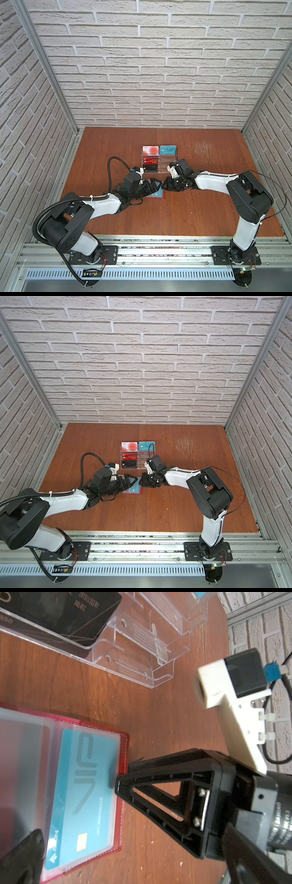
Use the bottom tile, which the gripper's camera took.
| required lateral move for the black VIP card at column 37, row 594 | left |
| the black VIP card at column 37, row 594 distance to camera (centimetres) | 10.4 |
